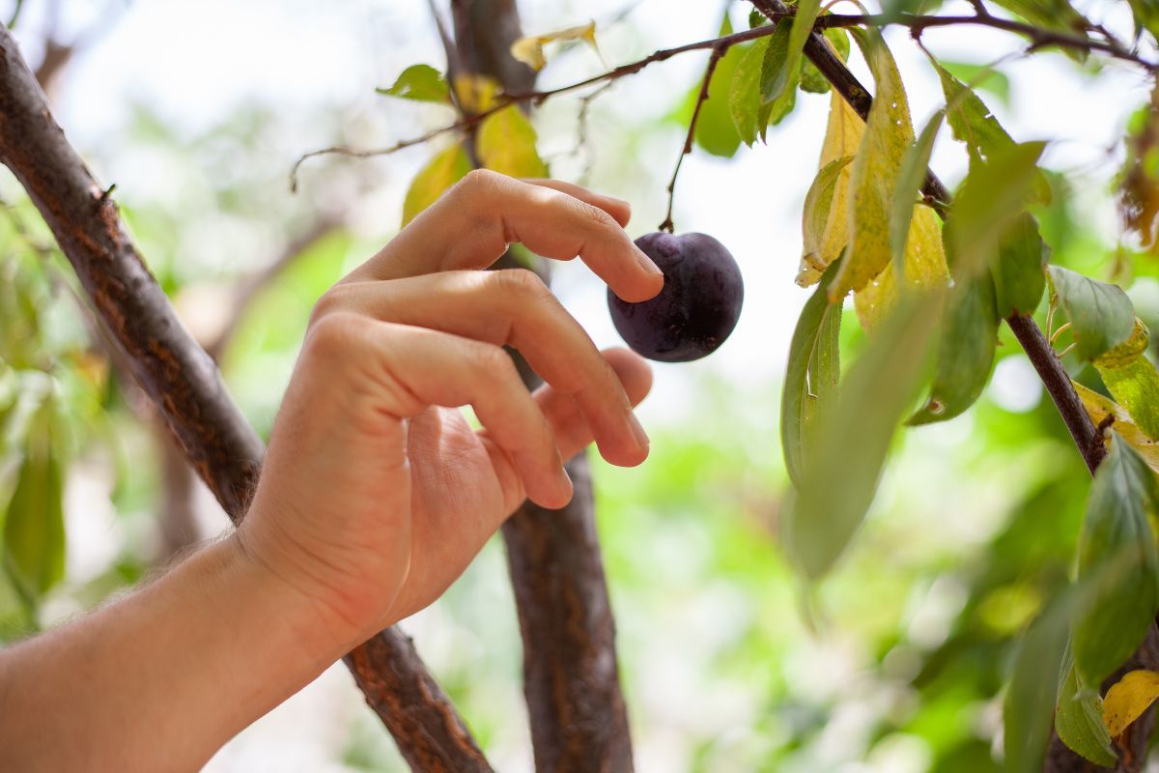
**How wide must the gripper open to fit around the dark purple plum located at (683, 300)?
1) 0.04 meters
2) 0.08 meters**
1)

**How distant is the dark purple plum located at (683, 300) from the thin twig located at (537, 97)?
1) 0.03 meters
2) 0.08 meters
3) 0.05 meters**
2)

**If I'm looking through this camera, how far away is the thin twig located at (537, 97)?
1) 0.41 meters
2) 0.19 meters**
1)

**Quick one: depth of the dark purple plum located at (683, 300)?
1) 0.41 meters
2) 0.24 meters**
1)

